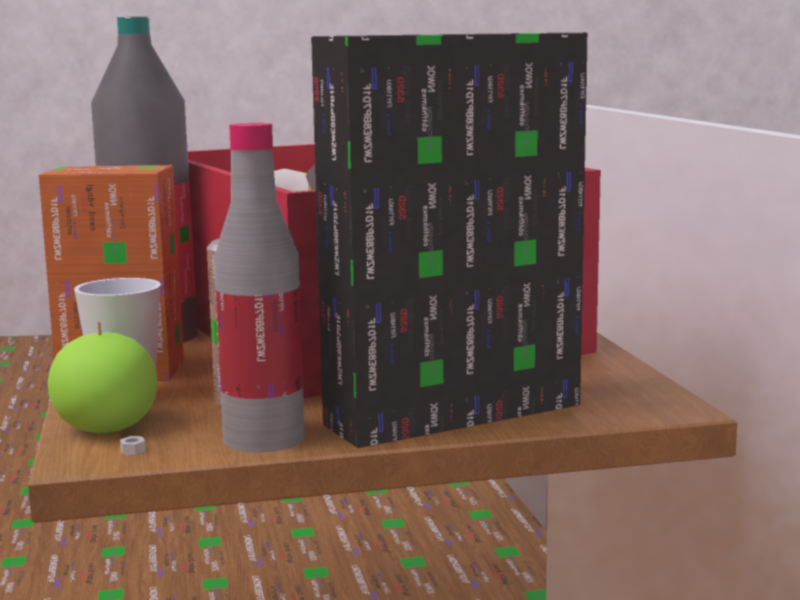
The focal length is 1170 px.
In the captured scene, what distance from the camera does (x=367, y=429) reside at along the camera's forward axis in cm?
84.2

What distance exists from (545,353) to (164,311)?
330mm

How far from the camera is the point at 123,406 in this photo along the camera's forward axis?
0.85m

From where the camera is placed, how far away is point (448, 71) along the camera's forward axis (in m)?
0.82

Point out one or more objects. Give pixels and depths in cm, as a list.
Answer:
- nut [132,445]: 83.2 cm

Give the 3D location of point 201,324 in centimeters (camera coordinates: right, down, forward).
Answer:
(-20.1, 2.5, 118.5)

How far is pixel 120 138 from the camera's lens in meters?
1.08

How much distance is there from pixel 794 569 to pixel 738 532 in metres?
0.11

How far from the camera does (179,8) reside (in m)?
3.65

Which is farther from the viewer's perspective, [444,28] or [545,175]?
[444,28]

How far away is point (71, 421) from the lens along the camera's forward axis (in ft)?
2.82

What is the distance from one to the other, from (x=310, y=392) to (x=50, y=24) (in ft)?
9.91

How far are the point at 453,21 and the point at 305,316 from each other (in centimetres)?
289.9

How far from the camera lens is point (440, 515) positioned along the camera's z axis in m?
2.36

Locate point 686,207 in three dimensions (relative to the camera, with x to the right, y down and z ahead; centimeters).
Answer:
(32.5, -10.5, 132.6)

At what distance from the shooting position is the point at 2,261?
3.80 m

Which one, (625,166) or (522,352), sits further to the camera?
(625,166)

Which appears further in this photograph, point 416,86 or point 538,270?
point 538,270
